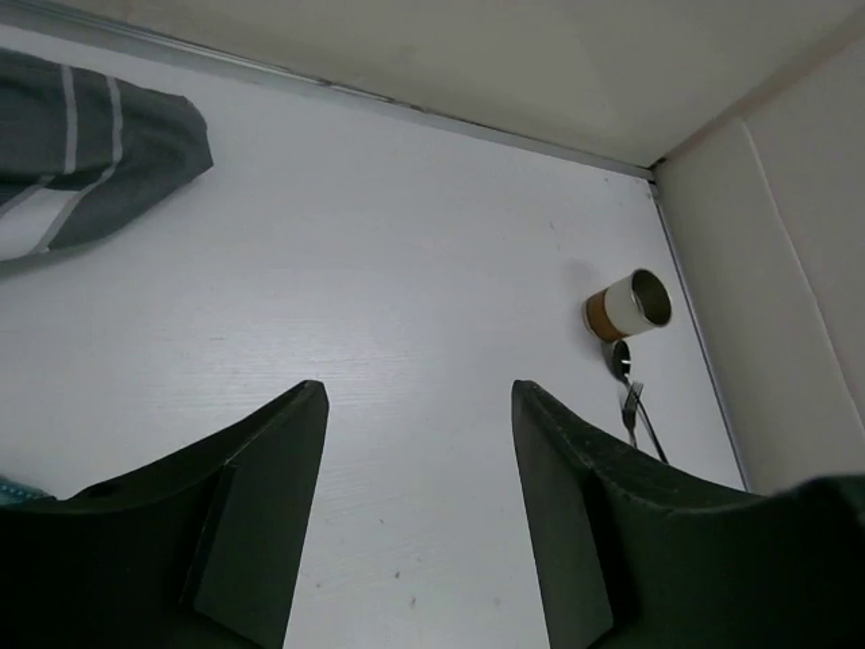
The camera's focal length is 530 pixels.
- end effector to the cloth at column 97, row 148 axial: 28.7 cm.
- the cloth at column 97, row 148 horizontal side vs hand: Left.
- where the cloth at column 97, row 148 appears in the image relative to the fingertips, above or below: Above.
